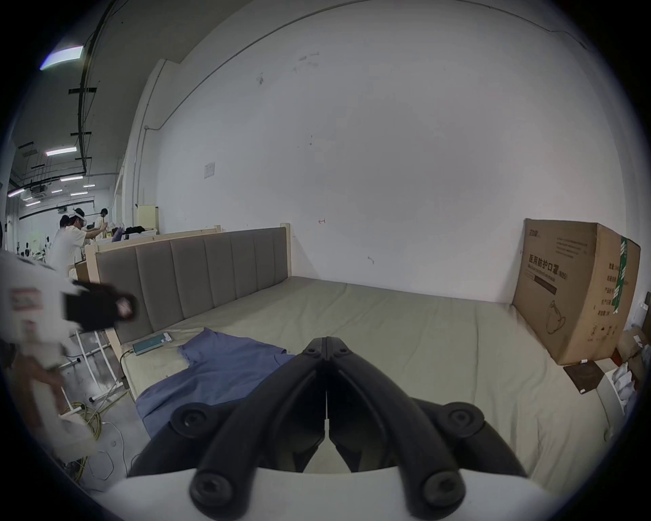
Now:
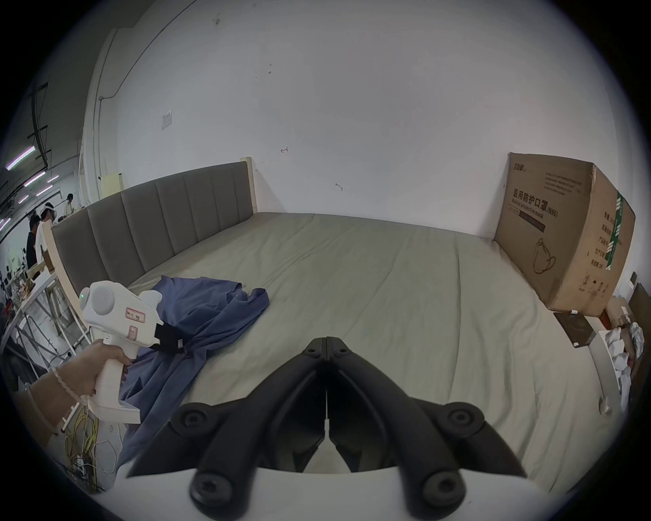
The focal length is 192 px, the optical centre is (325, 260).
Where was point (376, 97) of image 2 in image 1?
[407, 175]
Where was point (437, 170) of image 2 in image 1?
[460, 244]
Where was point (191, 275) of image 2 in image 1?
[235, 334]
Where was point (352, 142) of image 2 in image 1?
[384, 218]
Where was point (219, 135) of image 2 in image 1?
[260, 196]
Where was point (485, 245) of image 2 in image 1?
[503, 311]
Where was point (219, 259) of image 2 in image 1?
[261, 321]
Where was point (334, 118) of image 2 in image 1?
[368, 194]
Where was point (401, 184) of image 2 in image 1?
[428, 258]
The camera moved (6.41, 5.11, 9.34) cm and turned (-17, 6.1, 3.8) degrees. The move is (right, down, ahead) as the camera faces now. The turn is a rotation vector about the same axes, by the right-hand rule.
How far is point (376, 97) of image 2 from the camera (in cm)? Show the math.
Match in image 1: (407, 175)
Lens distortion: too large to triangulate
Depth: about 71.0 cm
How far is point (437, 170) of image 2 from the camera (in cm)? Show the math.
Match in image 1: (460, 244)
Lens distortion: too large to triangulate
Depth: about 79.3 cm
